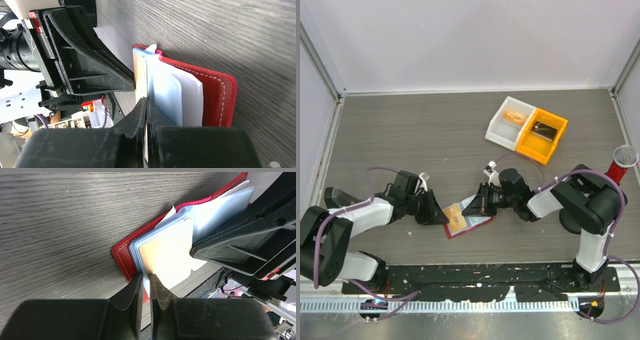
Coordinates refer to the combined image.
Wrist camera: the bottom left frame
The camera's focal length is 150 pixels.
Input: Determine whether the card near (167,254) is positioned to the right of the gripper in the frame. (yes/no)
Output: Yes.
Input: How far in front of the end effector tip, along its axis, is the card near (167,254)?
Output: 1.4 centimeters.
